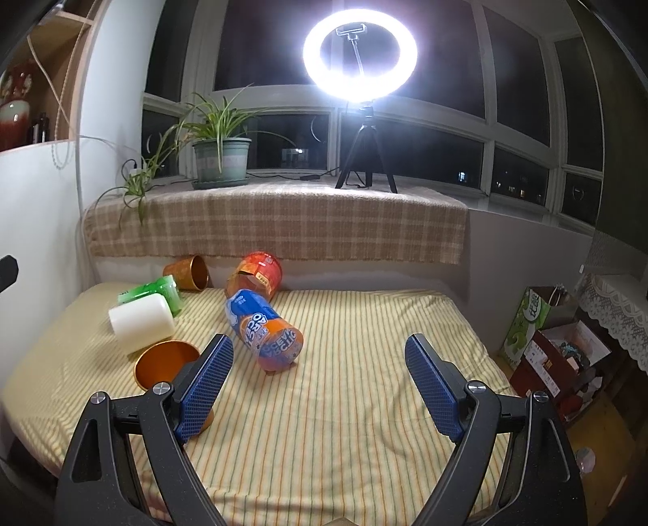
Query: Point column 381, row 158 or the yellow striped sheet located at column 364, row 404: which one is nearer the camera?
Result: yellow striped sheet located at column 364, row 404
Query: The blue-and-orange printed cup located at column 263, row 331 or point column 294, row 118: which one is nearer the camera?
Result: blue-and-orange printed cup located at column 263, row 331
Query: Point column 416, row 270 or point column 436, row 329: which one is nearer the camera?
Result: point column 436, row 329
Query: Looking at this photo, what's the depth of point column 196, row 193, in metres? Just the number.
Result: 0.436
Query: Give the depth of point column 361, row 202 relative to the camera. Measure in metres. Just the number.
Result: 0.438
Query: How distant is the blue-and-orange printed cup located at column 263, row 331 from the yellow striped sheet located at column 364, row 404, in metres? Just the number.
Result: 0.143
